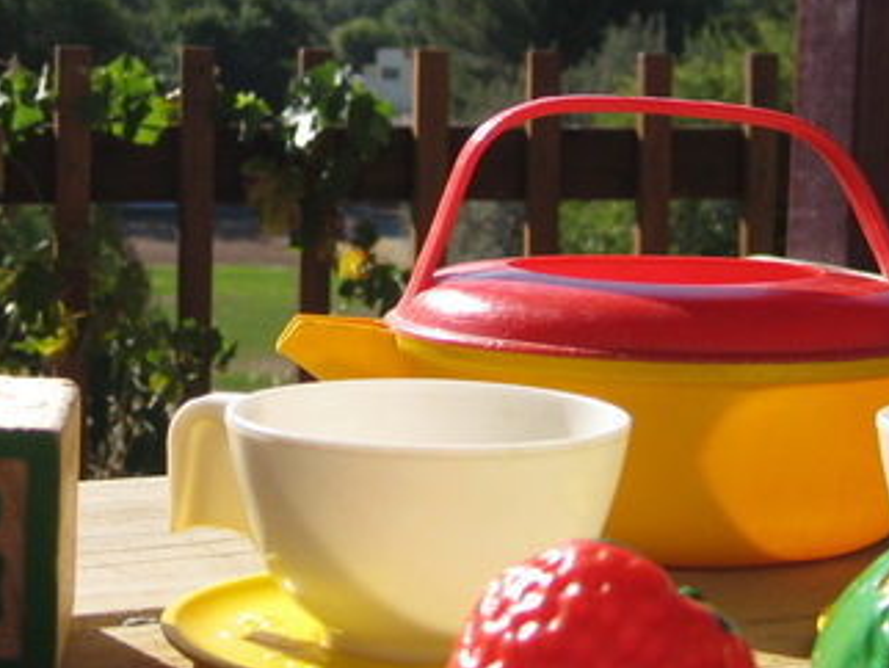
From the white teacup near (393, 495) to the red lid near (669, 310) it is 11.4 centimeters.
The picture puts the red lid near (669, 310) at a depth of 56.1 centimeters.
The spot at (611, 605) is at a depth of 40.0 centimeters.
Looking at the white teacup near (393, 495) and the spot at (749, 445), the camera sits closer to the white teacup near (393, 495).
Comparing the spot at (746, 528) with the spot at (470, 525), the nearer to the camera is the spot at (470, 525).
